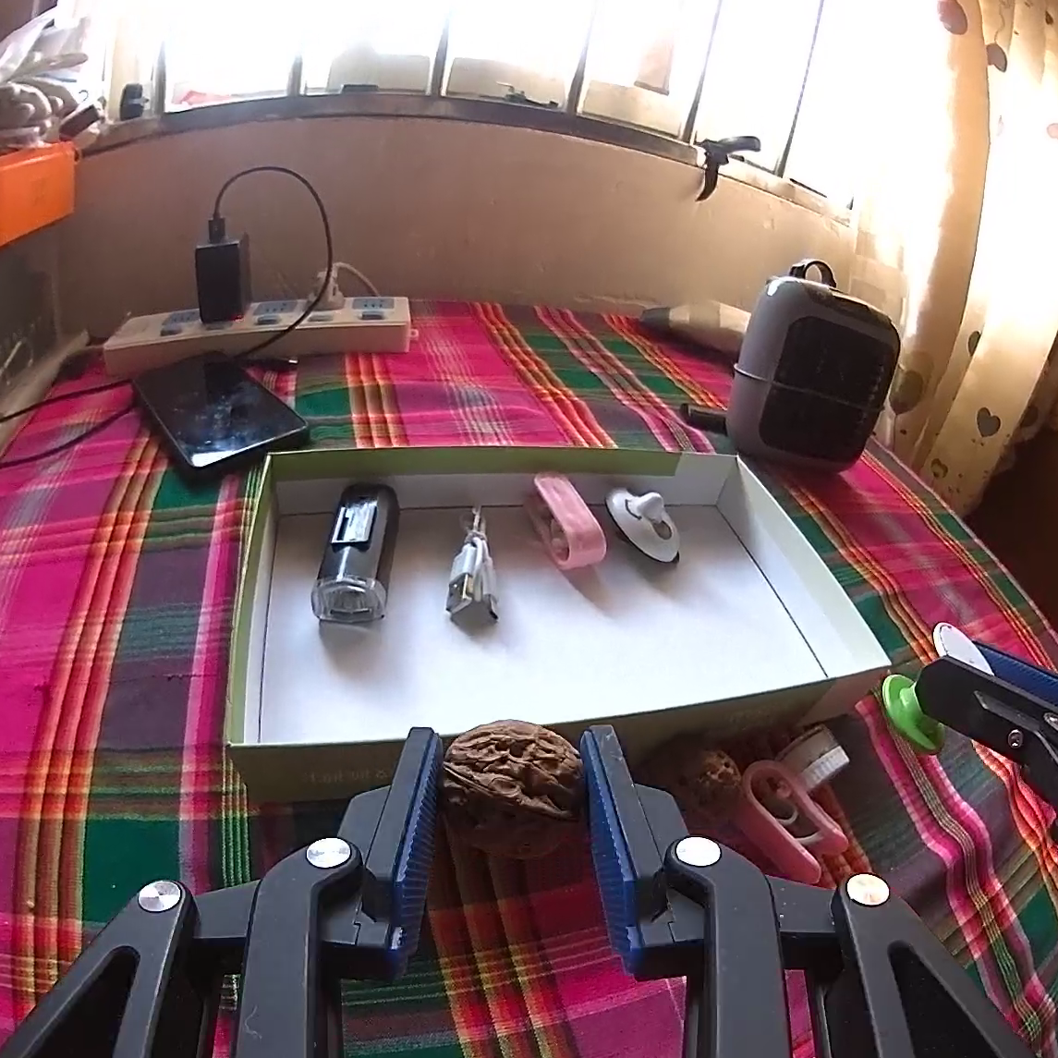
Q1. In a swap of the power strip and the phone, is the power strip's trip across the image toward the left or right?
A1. left

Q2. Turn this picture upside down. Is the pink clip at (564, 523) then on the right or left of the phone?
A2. left

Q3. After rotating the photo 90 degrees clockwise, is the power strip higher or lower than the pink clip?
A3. higher

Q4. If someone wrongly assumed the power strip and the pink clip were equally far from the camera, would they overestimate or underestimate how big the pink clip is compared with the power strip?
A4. overestimate

